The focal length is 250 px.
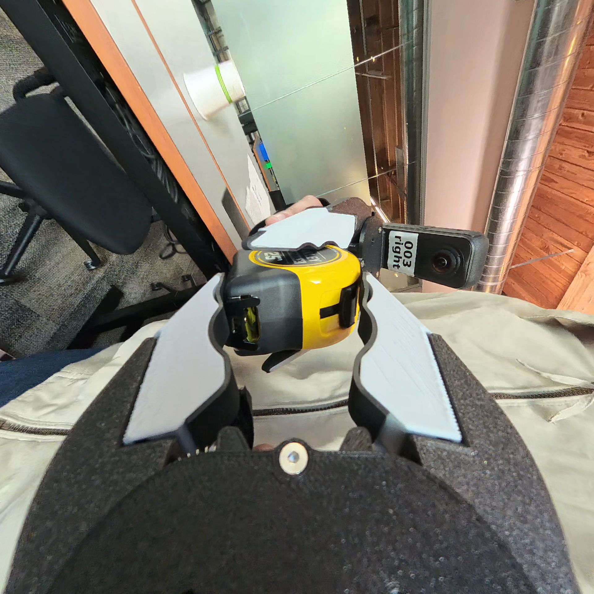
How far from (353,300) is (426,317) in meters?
0.254

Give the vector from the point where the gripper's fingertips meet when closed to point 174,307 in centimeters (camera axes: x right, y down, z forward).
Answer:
(-55.6, 6.3, 97.5)

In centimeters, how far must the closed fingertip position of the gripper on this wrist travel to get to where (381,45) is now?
409.0

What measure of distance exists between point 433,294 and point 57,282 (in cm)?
153.0

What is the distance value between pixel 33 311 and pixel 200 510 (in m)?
1.468

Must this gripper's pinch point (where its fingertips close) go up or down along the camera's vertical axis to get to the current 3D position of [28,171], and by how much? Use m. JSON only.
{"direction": "up", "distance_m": 0.354}

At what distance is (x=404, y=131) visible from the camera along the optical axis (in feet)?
8.102

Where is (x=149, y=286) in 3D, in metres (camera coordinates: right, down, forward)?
(-1.014, -0.074, 1.717)

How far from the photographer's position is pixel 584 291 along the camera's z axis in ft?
6.936

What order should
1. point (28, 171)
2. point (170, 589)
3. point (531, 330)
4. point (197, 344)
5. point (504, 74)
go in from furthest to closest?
point (504, 74) > point (28, 171) > point (531, 330) > point (197, 344) > point (170, 589)

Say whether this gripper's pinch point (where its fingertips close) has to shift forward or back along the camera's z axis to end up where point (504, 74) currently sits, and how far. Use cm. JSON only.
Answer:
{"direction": "forward", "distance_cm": 195.3}

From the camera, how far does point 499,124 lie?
2.359 metres

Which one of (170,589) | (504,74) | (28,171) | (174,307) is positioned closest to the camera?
(170,589)

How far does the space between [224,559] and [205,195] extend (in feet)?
1.742

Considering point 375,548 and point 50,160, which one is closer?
point 375,548

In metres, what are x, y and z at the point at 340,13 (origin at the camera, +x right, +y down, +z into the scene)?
(0.324, -2.104, 1.847)

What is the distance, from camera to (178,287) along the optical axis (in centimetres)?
202.0

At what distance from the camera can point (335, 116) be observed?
229.2cm

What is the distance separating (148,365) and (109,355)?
0.363 metres

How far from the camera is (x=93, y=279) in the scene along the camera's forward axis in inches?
52.48

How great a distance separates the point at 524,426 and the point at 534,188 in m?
2.399

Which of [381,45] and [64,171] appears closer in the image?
[64,171]

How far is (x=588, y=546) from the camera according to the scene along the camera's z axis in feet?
0.544

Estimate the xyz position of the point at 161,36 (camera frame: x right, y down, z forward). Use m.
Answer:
(-0.265, -0.511, 0.489)

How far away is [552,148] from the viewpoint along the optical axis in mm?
2334

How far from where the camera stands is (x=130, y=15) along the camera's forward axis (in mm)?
394
